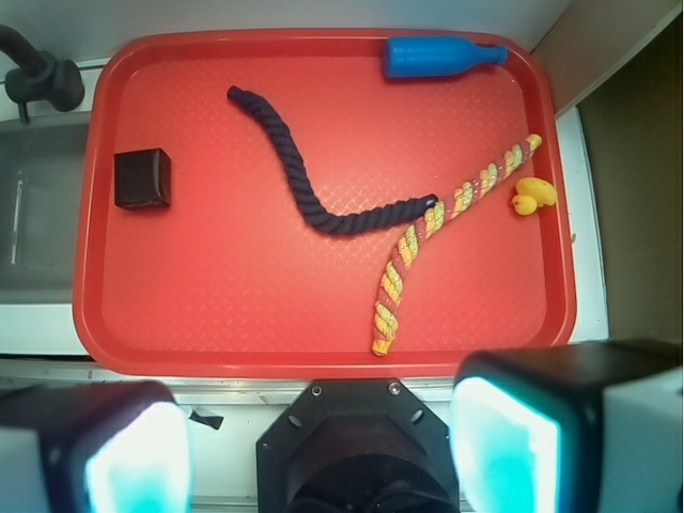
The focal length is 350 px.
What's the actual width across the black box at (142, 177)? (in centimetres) Just about 4.3 centimetres.
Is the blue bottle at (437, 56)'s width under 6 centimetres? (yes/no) yes
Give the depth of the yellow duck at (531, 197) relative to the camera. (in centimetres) 28.5 centimetres, roughly.
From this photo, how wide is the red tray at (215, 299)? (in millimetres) About 404 millimetres across.
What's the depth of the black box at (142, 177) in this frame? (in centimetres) About 27.6 centimetres from the camera.
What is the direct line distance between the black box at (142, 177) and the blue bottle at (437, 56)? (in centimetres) Close to 26.5 centimetres.
